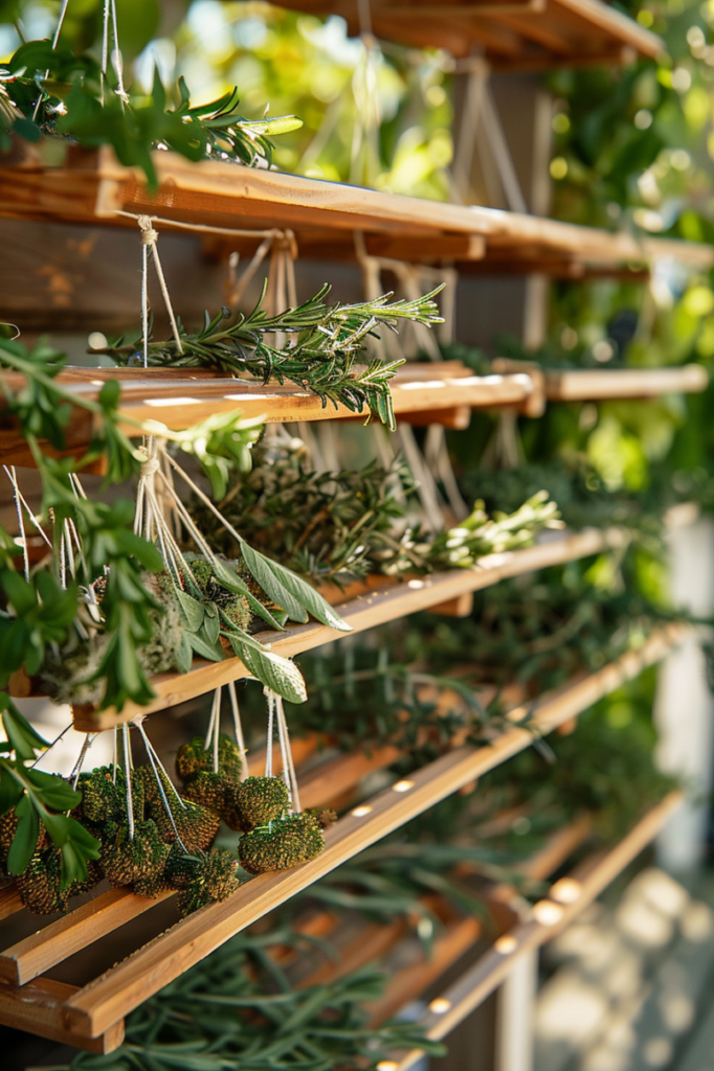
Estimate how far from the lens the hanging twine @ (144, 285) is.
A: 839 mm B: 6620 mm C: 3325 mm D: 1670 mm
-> A
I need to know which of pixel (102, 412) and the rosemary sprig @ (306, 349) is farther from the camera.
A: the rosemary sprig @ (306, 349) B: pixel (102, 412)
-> A
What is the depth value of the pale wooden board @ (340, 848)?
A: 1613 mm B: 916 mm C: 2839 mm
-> B
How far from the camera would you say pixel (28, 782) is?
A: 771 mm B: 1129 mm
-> A
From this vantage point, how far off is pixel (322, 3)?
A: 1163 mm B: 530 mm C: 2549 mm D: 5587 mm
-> A
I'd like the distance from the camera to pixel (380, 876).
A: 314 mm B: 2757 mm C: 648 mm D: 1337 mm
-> D
